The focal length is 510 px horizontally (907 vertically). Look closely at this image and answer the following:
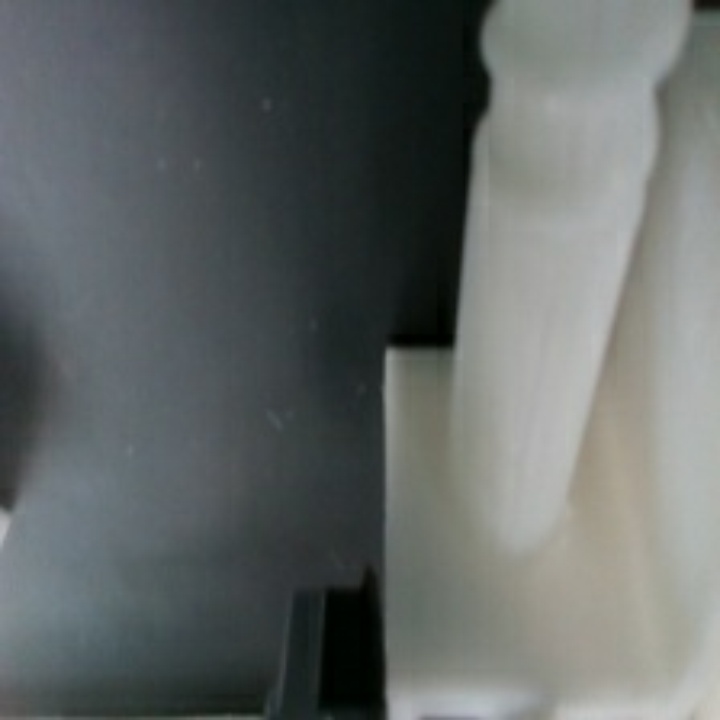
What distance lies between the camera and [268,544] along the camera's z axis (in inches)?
4.13

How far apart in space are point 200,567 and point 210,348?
41mm

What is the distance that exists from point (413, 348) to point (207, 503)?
0.049 metres

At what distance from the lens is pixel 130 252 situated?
73mm

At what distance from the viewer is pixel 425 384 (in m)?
0.071

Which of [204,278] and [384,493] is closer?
[204,278]

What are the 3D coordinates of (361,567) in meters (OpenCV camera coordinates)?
(-0.001, 0.025, 0.107)

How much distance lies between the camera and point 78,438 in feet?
0.302

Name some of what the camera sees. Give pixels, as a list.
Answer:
- turned post [548,290]

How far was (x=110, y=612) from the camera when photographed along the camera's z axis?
4.74 inches

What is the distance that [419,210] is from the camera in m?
0.068

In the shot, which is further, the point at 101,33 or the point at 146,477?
the point at 146,477

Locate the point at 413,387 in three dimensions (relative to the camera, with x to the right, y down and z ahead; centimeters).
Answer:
(0.7, 0.3, 7.2)

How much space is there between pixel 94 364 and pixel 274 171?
40 mm

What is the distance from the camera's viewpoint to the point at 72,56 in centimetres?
6.1

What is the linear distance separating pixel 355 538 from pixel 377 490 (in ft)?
0.036

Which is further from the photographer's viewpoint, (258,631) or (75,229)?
(258,631)

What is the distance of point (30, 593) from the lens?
11.8 centimetres
